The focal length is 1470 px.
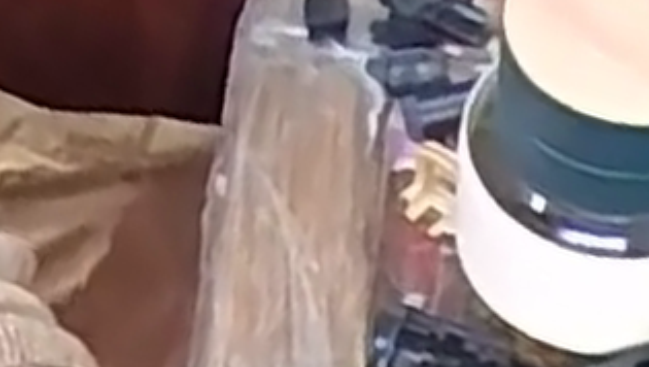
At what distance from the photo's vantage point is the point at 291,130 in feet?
1.428

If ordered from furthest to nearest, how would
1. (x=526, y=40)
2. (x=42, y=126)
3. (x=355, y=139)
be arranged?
(x=42, y=126)
(x=355, y=139)
(x=526, y=40)

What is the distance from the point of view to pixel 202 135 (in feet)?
2.220

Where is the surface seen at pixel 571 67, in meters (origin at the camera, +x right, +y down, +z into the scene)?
(0.054, -0.026, 0.319)

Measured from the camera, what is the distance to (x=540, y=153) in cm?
33.1

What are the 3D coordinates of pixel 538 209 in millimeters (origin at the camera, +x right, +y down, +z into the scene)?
(50, 6, 342)

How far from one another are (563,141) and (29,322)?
0.415 ft

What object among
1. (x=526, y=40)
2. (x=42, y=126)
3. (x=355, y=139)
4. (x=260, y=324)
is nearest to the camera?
(x=526, y=40)

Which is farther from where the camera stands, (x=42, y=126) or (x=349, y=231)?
(x=42, y=126)

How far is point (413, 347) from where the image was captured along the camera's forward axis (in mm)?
389

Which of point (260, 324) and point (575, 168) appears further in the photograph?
point (260, 324)

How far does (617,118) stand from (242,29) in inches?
7.17

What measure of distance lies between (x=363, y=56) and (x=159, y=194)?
0.951ft

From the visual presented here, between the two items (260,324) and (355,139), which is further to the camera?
(355,139)

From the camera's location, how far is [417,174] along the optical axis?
0.431 m

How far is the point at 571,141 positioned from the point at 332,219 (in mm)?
103

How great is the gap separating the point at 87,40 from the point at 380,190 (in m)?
0.514

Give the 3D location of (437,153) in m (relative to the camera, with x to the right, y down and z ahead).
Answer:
(0.033, -0.009, 0.423)

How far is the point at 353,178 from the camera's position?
0.424 meters

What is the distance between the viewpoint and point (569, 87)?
0.317 metres

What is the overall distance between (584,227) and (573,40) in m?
0.046

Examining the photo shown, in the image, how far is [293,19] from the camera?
46.0 centimetres

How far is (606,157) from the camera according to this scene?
0.322 m
